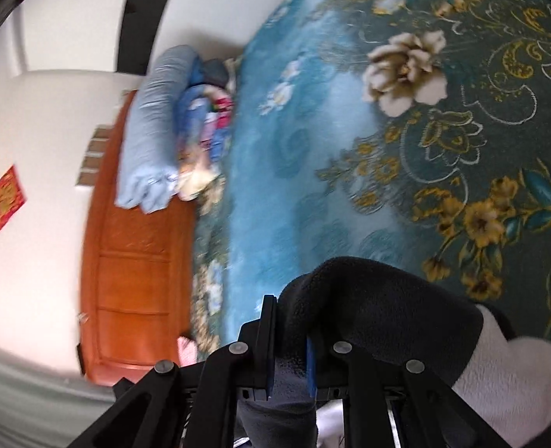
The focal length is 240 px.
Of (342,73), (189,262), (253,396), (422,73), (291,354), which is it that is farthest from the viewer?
(189,262)

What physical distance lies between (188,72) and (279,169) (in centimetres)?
80.3

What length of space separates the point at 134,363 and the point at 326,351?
1.273 meters

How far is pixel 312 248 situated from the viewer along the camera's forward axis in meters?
0.384

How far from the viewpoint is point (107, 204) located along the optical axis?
1017 millimetres

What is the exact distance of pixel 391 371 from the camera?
0.193 ft

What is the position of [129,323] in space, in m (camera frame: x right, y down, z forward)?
(-0.725, 0.473, 0.939)

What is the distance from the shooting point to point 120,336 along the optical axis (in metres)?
0.898

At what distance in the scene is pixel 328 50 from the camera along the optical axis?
1.331ft

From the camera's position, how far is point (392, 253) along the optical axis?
0.250 meters

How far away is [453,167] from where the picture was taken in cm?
18.9

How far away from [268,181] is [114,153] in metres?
1.087

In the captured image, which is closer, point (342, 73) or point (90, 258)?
point (342, 73)

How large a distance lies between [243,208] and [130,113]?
0.665 m

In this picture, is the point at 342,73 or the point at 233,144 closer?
the point at 342,73

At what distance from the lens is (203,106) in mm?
910

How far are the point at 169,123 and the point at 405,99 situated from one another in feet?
2.680

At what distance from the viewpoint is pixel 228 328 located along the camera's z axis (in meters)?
0.670

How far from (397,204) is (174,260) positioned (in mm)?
1106

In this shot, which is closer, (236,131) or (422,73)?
(422,73)

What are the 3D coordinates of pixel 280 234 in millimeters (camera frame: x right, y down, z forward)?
(10, 22, 480)

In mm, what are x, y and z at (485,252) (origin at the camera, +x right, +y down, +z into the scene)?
(188, 22, 150)

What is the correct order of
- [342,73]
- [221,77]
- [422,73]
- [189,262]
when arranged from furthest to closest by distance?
1. [189,262]
2. [221,77]
3. [342,73]
4. [422,73]
